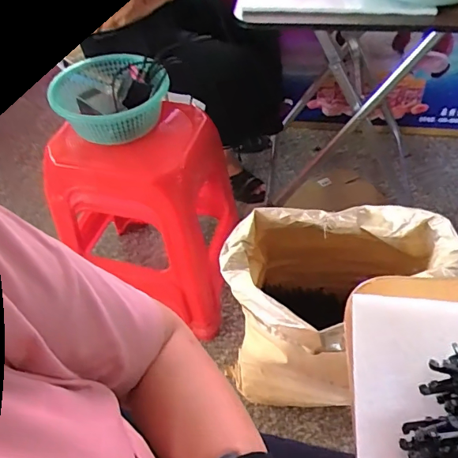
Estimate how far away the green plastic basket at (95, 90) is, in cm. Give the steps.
Endpoints: (46, 92), (168, 91)
Real size ≈ 26.5 cm
Apparent size = √((168 − 46)² + (92 − 91)²) = 122 px
Focal length ≈ 460 px
Distance = focal length × real size ÷ apparent size = 460 × 26.5 ÷ 122 = 99.9 cm
